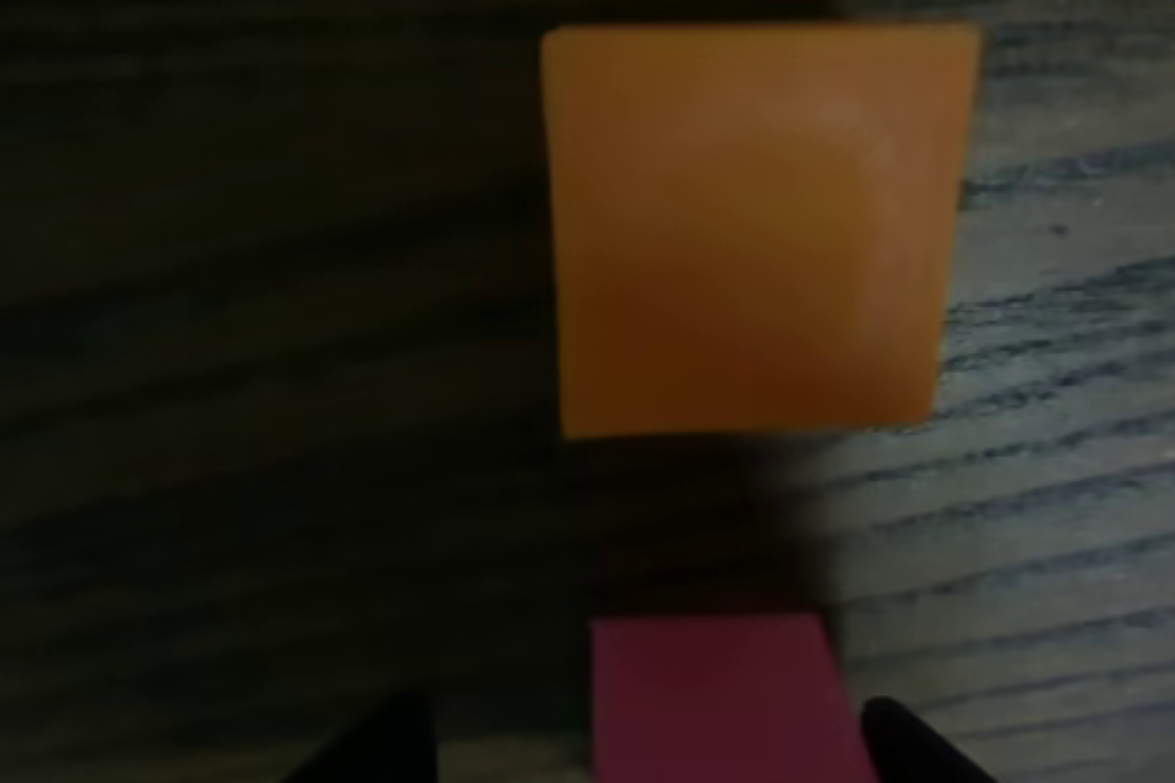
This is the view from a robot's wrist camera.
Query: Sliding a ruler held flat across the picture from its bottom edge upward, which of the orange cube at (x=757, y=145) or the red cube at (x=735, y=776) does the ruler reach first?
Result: the red cube
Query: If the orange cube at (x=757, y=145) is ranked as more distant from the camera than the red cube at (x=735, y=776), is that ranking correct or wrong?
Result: wrong
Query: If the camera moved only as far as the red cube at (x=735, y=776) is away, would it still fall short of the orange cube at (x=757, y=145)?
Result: no
